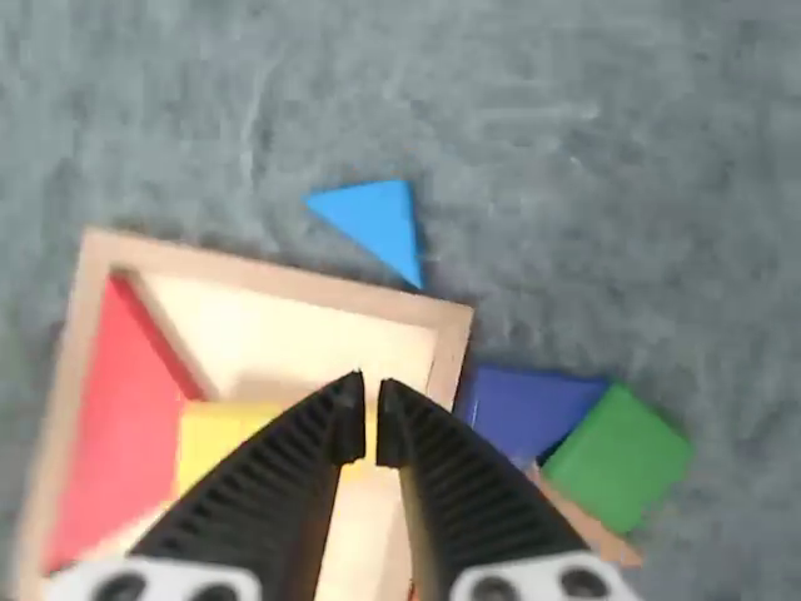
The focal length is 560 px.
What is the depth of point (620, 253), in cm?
18.3
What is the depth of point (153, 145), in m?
0.186
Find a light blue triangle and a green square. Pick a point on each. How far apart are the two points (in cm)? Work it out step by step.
Light blue triangle: at (373, 219), depth ≈ 17.6 cm
Green square: at (617, 457), depth ≈ 17.3 cm
Difference in the image plane ≈ 10.5 cm
Depth difference = 17.6 − 17.3 = 0.3 cm
Straight-line distance = √(difference in the image plane² + depth difference²) = √(10.5² + 0.3²) = 10.5 cm
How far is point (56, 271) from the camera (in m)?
0.191
